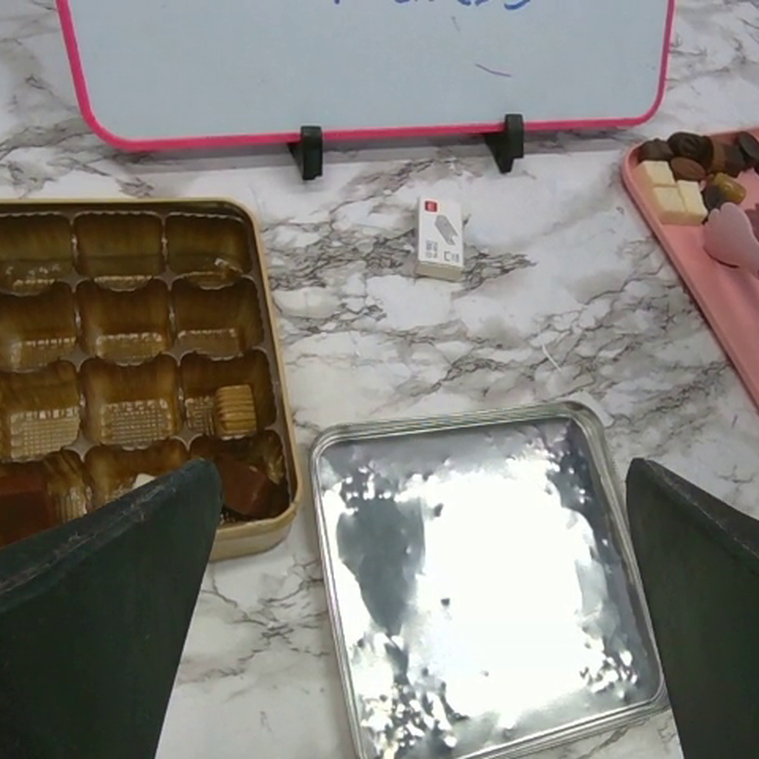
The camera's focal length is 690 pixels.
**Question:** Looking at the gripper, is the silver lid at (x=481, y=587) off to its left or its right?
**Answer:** right

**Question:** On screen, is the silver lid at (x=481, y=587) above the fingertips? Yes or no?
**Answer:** no

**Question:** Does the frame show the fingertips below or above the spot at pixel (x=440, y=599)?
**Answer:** above

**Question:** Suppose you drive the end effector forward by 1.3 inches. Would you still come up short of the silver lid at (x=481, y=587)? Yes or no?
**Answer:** yes

